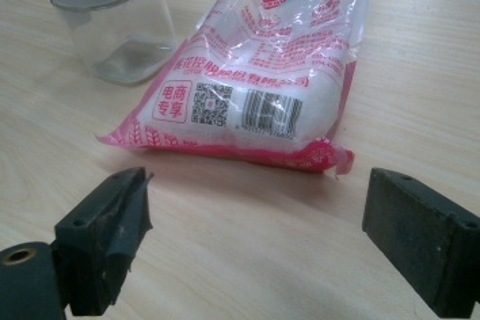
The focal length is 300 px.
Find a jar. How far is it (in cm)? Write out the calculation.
Pixel: (118, 41)
Opposite edges: (73, 42), (175, 42)
Apparent size = 175 − 73 = 102 px
Actual size ≈ 8.3 cm
Depth = focal length × actual size / apparent size = 300 × 8.3 / 102 = 24.4 cm
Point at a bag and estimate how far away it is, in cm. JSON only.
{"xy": [261, 82], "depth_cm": 15.7}
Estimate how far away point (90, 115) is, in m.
0.235
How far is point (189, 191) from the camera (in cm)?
17.8
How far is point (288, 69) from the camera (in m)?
0.166
